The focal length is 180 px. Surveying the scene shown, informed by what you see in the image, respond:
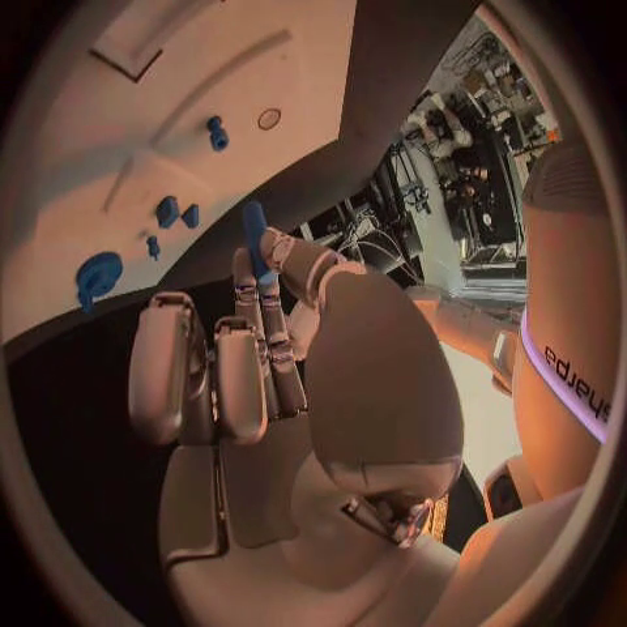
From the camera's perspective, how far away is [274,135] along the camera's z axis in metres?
0.144

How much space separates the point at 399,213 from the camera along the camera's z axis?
503 millimetres

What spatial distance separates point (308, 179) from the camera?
0.294 meters

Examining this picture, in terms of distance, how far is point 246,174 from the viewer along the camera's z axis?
18.0cm

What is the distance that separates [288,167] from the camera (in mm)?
220

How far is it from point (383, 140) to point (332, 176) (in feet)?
0.404

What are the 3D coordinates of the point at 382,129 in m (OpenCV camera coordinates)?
(0.122, -0.247, 0.223)

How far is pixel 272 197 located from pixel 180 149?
208 mm

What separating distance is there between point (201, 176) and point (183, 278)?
1.003 feet

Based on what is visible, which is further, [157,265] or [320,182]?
[320,182]

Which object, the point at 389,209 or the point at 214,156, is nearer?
the point at 214,156

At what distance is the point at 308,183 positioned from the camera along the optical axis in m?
0.311

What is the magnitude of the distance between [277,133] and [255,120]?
3.8cm

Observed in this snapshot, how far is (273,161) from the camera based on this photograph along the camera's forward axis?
18.7cm

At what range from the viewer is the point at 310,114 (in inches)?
5.49

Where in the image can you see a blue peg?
[255,231]

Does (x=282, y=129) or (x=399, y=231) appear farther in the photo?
(x=399, y=231)

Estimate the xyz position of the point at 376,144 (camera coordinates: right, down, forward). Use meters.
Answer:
(0.130, -0.260, 0.269)
